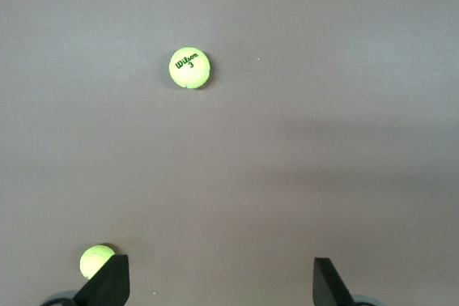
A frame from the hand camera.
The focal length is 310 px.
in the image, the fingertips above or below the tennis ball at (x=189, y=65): below
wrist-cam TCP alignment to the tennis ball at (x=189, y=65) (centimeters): left 7.6, then up 17.9
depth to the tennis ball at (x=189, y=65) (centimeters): 51.1
